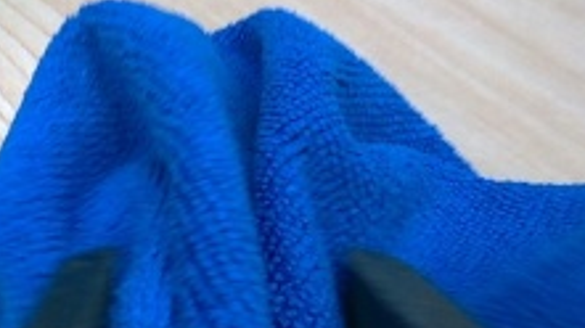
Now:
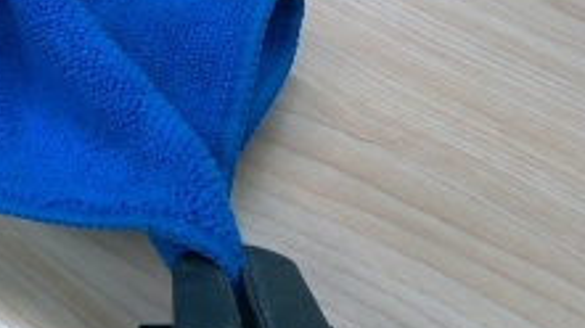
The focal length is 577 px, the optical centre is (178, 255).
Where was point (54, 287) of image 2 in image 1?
out of view
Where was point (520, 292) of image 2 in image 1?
out of view
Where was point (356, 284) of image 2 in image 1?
out of view
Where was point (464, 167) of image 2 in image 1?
out of view
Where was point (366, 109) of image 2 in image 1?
out of view
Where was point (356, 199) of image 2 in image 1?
out of view
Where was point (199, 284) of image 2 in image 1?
on the gripper
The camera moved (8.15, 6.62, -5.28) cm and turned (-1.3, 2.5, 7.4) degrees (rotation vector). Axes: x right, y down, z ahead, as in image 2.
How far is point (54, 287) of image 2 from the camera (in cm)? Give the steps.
Match in image 1: out of view, so can't triangulate
Depth by eye ≈ 14.6 cm
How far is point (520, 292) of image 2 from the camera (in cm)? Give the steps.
Match in image 1: out of view, so can't triangulate
Depth by eye ≈ 14.0 cm
